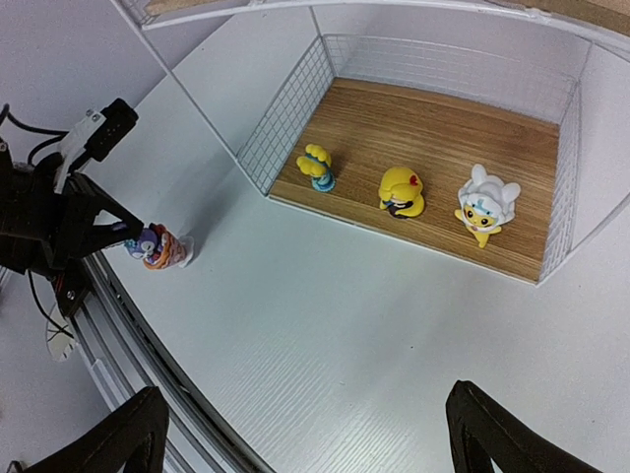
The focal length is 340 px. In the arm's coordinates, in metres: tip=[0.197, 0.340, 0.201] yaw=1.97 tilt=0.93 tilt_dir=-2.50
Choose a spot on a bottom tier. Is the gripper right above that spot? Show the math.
Bottom tier: at (375, 127)
Spot straight below the gripper: (377, 388)
Offset right in the image ≈ 0.025 m
Offset up in the image ≈ 0.271 m
Image right, in the arm's axes = (cos(yaw), sin(yaw)) = (cos(1.97), sin(1.97)) = (-0.389, 0.921)
Image up, in the arm's axes = (-sin(yaw), cos(yaw)) = (-0.921, -0.389)
Move = offset right * image right + offset up * image up = 0.025 * (-0.389, 0.921) + 0.271 * (-0.921, -0.389) = (-0.259, -0.082) m
New position = tip + move = (0.197, 0.340) + (-0.259, -0.082) = (-0.062, 0.258) m
Distance to move = sqrt((-0.259)^2 + (-0.082)^2) = 0.272 m
Lined up (within 0.02 m)? 0.272 >= 0.02, so no
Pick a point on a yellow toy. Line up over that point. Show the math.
Yellow toy: at (401, 184)
Spot straight below the gripper: (377, 388)
Offset right in the image ≈ 0.040 m
Offset up in the image ≈ 0.157 m
Image right, in the arm's axes = (cos(yaw), sin(yaw)) = (cos(1.97), sin(1.97)) = (-0.389, 0.921)
Image up, in the arm's axes = (-sin(yaw), cos(yaw)) = (-0.921, -0.389)
Move = offset right * image right + offset up * image up = 0.040 * (-0.389, 0.921) + 0.157 * (-0.921, -0.389) = (-0.160, -0.024) m
New position = tip + move = (0.197, 0.340) + (-0.160, -0.024) = (0.037, 0.316) m
Distance to move = sqrt((-0.160)^2 + (-0.024)^2) = 0.162 m
Lined up before moving (within 0.02 m)? 0.162 >= 0.02, so no
